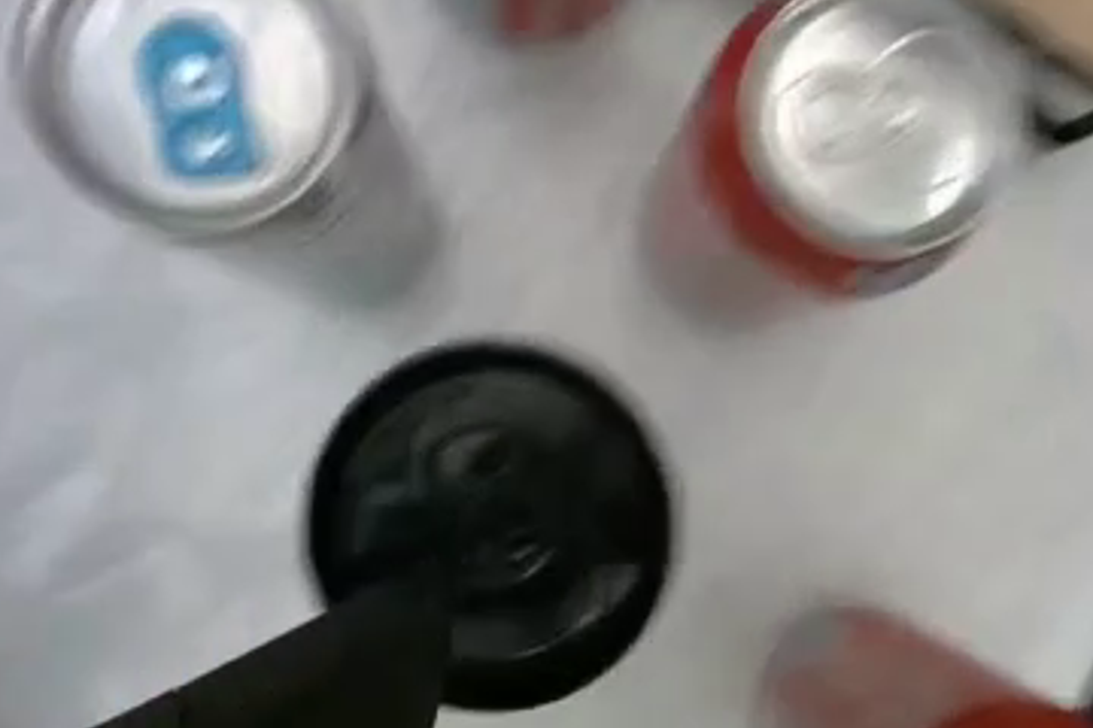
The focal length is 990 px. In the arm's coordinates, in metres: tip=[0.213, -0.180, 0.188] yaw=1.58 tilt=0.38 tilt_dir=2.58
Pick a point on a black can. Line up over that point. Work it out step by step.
Black can: pixel (493, 526)
Where the gripper would land: (679, 545)
Gap right in the image ≈ -0.031 m
Gap up in the image ≈ 0.004 m
Image right, in the arm's axes = (cos(yaw), sin(yaw)) = (cos(1.58), sin(1.58)) = (-0.009, 1.000)
Image up, in the arm's axes = (-sin(yaw), cos(yaw)) = (-1.000, -0.009)
Move = gap right * image right + gap up * image up = -0.031 * (-0.009, 1.000) + 0.004 * (-1.000, -0.009) = (-0.004, -0.031) m
Goal = tip + move = (0.213, -0.180) + (-0.004, -0.031) = (0.209, -0.211) m
Distance to move = sqrt((-0.004)^2 + (-0.031)^2) = 0.031 m
Lined up already (within 0.02 m)? 0.031 >= 0.02, so no
